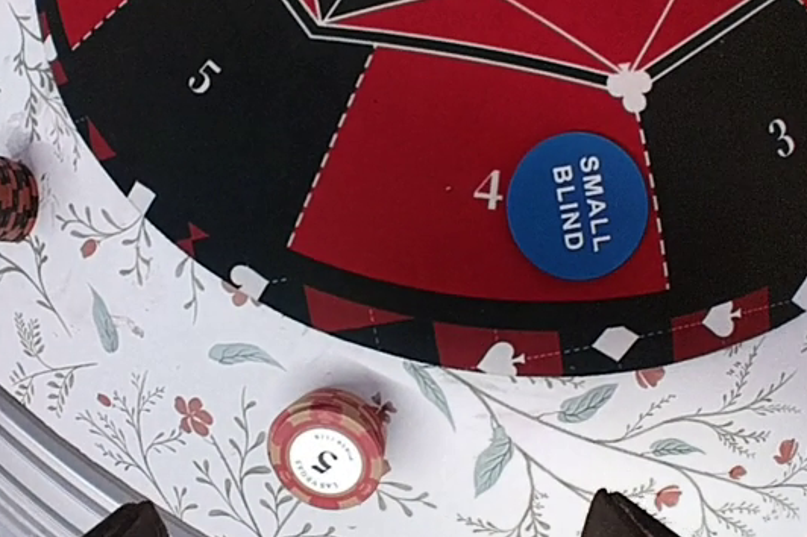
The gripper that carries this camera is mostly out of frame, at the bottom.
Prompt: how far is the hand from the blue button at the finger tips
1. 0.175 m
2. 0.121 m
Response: 2

